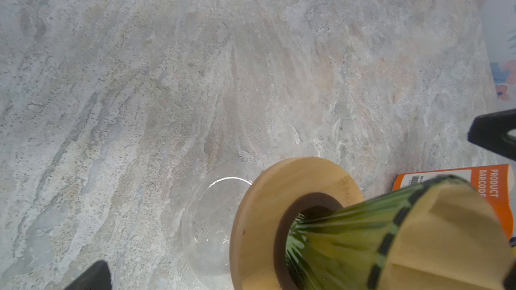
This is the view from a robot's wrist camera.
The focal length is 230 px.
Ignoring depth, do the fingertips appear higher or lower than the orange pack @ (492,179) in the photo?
The fingertips are lower in the photo.
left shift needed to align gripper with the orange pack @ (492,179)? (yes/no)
no
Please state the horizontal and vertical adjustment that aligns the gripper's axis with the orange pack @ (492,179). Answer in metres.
Move the gripper 0.307 metres right and 0.071 metres down.
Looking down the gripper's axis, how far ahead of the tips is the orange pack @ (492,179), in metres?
About 0.154 metres along the axis.
